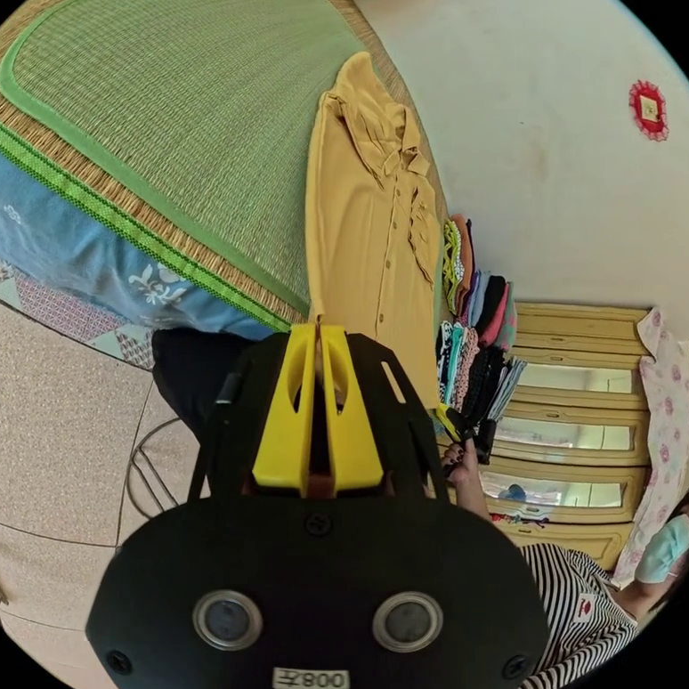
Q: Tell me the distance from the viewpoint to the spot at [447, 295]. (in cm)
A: 129.7
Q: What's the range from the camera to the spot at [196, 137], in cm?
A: 17.7
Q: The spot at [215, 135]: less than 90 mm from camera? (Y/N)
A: N
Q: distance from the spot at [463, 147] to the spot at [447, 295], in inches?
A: 30.5
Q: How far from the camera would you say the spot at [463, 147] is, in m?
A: 0.900
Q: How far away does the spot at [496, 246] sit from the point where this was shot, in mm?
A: 1455
